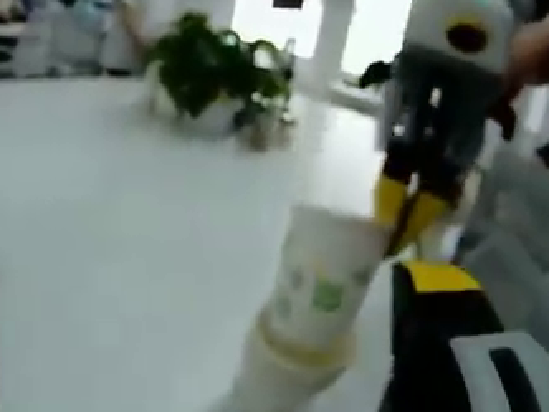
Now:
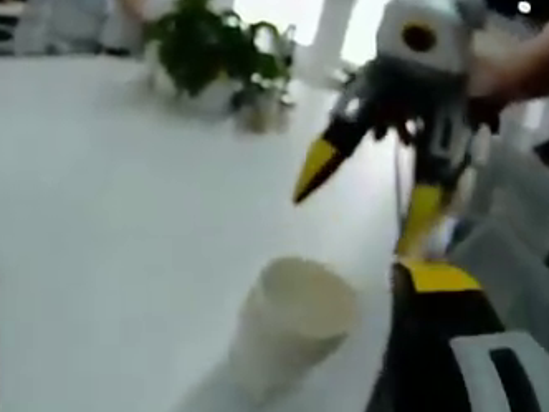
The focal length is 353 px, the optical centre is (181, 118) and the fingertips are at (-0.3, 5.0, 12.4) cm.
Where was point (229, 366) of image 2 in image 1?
[232, 394]
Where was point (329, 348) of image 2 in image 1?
[332, 370]
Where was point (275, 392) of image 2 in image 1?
out of view
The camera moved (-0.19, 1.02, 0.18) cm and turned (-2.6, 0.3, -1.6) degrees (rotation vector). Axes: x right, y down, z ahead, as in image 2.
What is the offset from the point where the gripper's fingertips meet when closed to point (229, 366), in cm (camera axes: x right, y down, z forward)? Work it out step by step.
Same point in image 1: (232, 394)
Lens distortion: too large to triangulate
Estimated depth ≈ 24.4 cm
Right of the camera ≈ 4.0 cm
Down from the camera ≈ 21.0 cm
From the fingertips = (right, down, depth) - fingertips = (4.0, 21.0, 24.4) - (-0.3, 5.0, 12.4) = (4.3, 16.0, 12.0) cm
Between the fingers? no
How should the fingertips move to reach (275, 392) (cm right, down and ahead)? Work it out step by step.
Same point in image 1: out of view, so can't triangulate
Estimated depth ≈ 21.6 cm
Right of the camera ≈ 7.7 cm
Down from the camera ≈ 22.4 cm
From the fingertips = (right, down, depth) - fingertips = (7.7, 22.4, 21.6) - (-0.3, 5.0, 12.4) = (8.0, 17.4, 9.2) cm
Between the fingers? no
